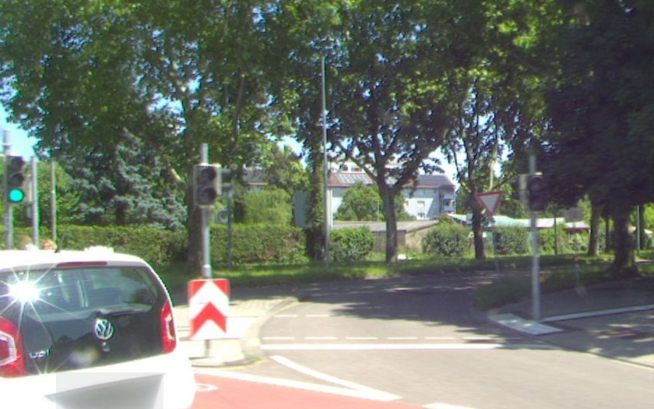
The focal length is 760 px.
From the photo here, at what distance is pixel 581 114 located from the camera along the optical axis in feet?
64.3

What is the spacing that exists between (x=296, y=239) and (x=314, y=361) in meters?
48.1

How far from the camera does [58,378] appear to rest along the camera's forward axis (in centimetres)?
490

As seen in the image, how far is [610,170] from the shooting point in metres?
17.6

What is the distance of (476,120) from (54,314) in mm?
49945

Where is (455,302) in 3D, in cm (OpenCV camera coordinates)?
(360, 264, 2111)

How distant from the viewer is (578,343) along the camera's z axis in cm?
1208

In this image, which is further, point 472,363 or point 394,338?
point 394,338

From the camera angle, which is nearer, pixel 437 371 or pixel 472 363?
pixel 437 371

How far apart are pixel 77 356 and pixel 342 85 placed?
32403mm

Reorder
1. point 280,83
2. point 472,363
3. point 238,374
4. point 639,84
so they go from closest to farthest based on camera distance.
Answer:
point 238,374
point 472,363
point 639,84
point 280,83

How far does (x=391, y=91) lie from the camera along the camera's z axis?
3737 centimetres

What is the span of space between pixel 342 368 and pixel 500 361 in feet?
7.41

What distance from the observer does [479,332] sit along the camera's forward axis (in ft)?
47.3

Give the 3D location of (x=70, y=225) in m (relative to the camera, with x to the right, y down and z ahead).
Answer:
(-14.72, 1.26, 48.57)

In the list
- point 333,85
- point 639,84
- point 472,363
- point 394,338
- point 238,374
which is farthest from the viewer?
point 333,85

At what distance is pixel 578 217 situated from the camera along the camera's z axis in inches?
910

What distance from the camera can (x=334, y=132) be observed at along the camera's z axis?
41.9m

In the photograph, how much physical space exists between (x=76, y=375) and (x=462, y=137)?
4717cm

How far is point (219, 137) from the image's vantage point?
3396 cm

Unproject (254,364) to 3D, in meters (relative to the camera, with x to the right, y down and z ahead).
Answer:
(-0.90, 1.99, 10.11)

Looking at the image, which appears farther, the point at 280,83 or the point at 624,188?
the point at 280,83

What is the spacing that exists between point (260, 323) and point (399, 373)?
23.1ft
